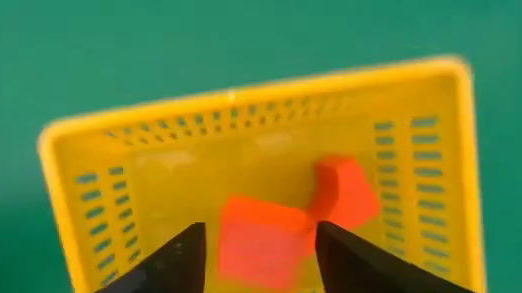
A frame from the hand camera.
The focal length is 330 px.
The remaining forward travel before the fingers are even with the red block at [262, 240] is 0.9 inches.
